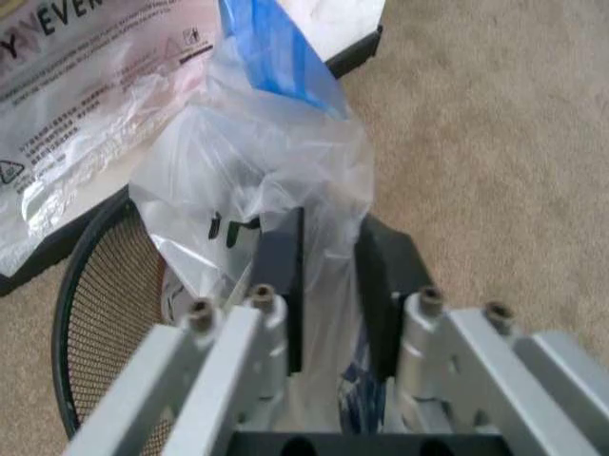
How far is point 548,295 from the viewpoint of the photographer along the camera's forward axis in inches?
22.14

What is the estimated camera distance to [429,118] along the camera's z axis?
0.66 meters

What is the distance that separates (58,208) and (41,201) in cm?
1.4

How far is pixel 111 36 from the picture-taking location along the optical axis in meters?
0.27

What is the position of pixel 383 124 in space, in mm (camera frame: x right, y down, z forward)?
(164, -163, 637)

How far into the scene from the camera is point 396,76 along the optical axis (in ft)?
2.23

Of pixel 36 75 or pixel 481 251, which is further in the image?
pixel 481 251

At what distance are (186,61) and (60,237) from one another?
30.5 cm

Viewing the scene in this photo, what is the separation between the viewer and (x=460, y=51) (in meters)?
0.72

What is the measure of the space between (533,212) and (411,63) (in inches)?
13.55

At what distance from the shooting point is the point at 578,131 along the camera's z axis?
0.68 meters

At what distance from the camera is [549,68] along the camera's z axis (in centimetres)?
73.2

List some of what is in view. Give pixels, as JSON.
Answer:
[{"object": "trash bin", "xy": [96, 314]}]

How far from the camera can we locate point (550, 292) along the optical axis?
0.56 metres

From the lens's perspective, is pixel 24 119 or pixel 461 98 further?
pixel 461 98

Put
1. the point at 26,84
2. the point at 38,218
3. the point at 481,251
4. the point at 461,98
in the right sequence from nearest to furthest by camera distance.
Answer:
the point at 26,84 < the point at 38,218 < the point at 481,251 < the point at 461,98

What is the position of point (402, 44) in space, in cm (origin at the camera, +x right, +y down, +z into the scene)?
(22.6, -32.1, 70.7)

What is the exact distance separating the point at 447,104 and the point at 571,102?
30.5cm
